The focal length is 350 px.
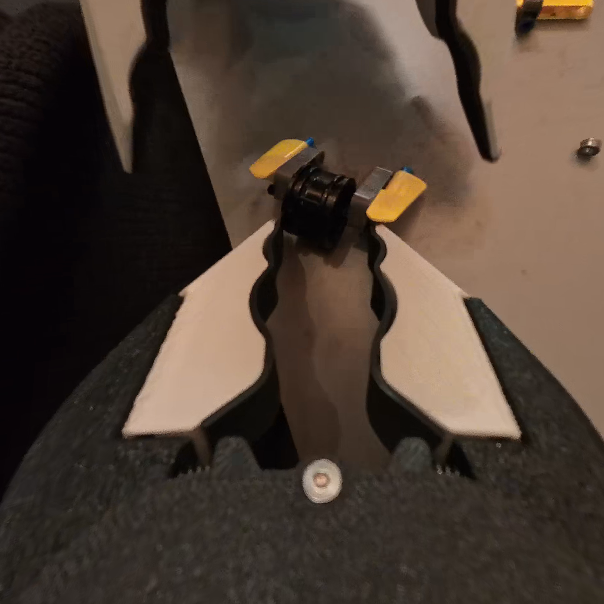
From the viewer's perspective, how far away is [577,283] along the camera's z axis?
0.127 meters

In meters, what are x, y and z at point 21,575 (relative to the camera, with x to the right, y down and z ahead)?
(-0.036, 0.035, 0.054)

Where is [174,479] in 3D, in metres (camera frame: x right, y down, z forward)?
(-0.018, 0.025, 0.058)

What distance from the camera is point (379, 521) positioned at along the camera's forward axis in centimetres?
5.1

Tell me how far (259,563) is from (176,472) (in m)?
0.022

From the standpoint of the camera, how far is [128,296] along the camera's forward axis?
6.40 inches

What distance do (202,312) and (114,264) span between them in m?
0.093

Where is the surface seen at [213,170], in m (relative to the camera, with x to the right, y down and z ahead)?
(-0.045, -0.069, 0.177)

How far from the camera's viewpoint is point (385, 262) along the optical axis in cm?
10.6

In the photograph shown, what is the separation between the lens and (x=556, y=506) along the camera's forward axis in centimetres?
5.4

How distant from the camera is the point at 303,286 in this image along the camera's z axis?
15.5 centimetres

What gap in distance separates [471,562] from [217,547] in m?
0.032

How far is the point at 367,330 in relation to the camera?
0.145 m

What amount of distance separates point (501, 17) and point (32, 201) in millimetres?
171

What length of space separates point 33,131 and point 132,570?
0.149 m

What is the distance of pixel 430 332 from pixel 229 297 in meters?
0.052

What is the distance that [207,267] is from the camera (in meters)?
0.172

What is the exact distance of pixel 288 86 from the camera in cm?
17.5
